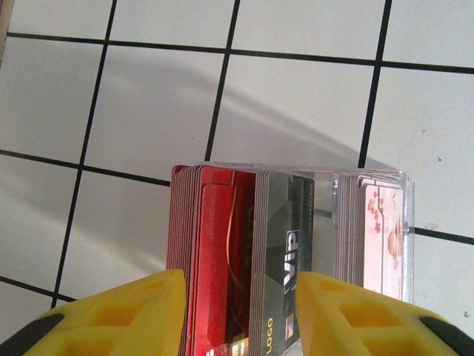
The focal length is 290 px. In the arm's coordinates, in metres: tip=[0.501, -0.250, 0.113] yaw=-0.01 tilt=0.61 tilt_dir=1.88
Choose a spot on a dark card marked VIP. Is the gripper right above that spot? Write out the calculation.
Dark card marked VIP: at (286, 245)
Spot straight below the gripper: (255, 268)
Error right in the image ≈ 0.012 m
Error up in the image ≈ 0.008 m
Image right, in the arm's axes = (cos(yaw), sin(yaw)) = (cos(-0.01), sin(-0.01)) = (1.000, -0.010)
Image up, in the arm's axes = (-sin(yaw), cos(yaw)) = (0.010, 1.000)
Move = error right · image right + error up · image up = 0.012 · (1.000, -0.010) + 0.008 · (0.010, 1.000) = (0.012, 0.008) m
Target = tip + move = (0.501, -0.250) + (0.012, 0.008) = (0.513, -0.242) m
Distance to move = √(0.012² + 0.008²) = 0.014 m
Lined up (within 0.02 m)? 0.014 < 0.02, so yes
